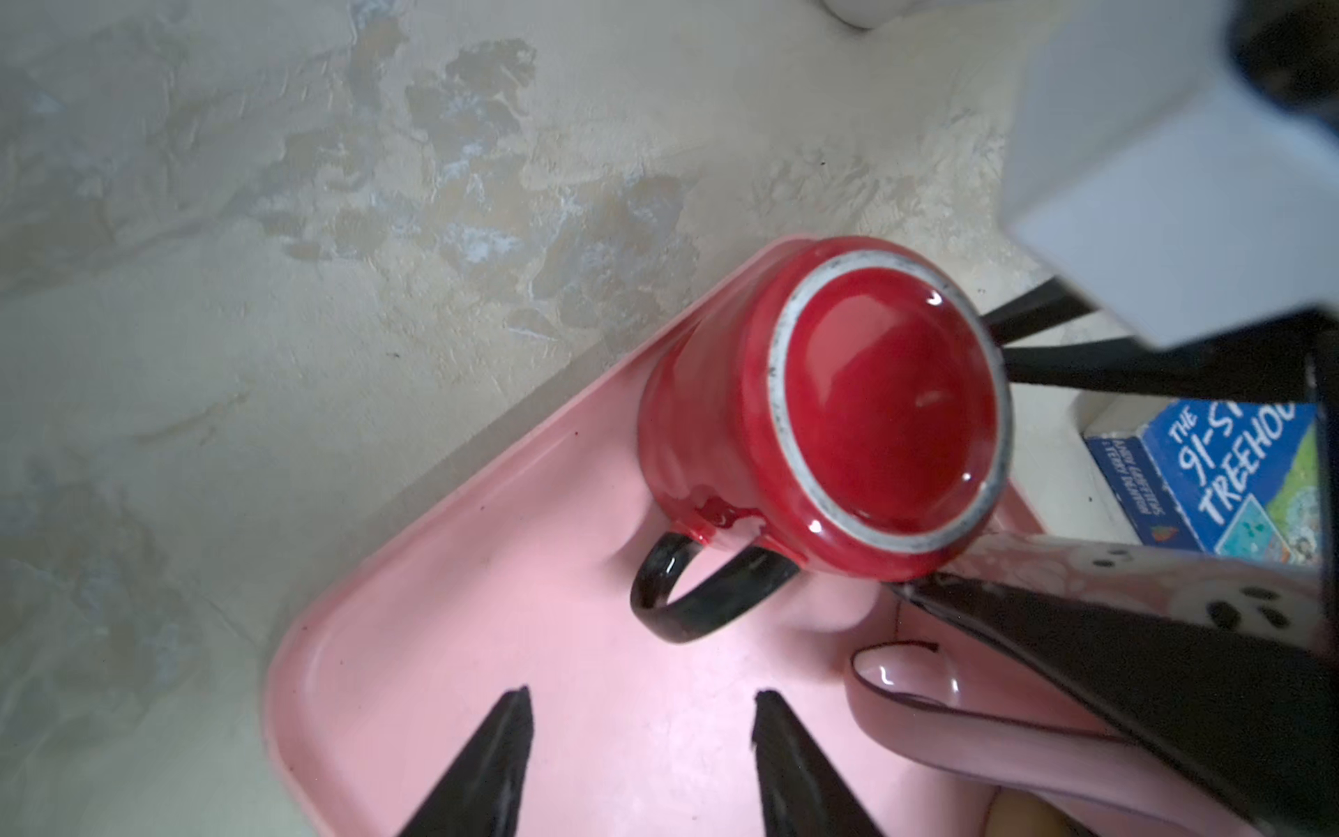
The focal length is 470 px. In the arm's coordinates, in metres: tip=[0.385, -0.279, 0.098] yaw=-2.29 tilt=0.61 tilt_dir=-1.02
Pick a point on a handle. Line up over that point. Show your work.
Handle: at (755, 573)
Spot straight below the gripper: (593, 577)
Offset right in the image ~ 0.033 m
Offset up in the image ~ 0.014 m
Image right, in the arm's axes = (cos(yaw), sin(yaw)) = (cos(-2.29), sin(-2.29)) = (-0.659, -0.752)
Image up, in the arm's axes = (-sin(yaw), cos(yaw)) = (0.752, -0.659)
Move = offset right * image right + offset up * image up = 0.033 * (-0.659, -0.752) + 0.014 * (0.752, -0.659) = (-0.011, -0.034) m
Target = tip + move = (0.385, -0.279) + (-0.011, -0.034) = (0.374, -0.313) m
Distance to move = sqrt((-0.011)**2 + (-0.034)**2) = 0.036 m
Lined up before the move (within 0.02 m)? 0.036 >= 0.02, so no
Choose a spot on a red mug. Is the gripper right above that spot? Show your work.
Red mug: at (825, 420)
Spot straight below the gripper: (593, 577)
Offset right in the image ~ 0.045 m
Offset up in the image ~ 0.049 m
Image right, in the arm's axes = (cos(yaw), sin(yaw)) = (cos(-2.29), sin(-2.29)) = (-0.659, -0.752)
Image up, in the arm's axes = (-sin(yaw), cos(yaw)) = (0.752, -0.659)
Move = offset right * image right + offset up * image up = 0.045 * (-0.659, -0.752) + 0.049 * (0.752, -0.659) = (0.007, -0.066) m
Target = tip + move = (0.385, -0.279) + (0.007, -0.066) = (0.392, -0.345) m
Distance to move = sqrt(0.007**2 + (-0.066)**2) = 0.066 m
Lined up (within 0.02 m)? 0.066 >= 0.02, so no
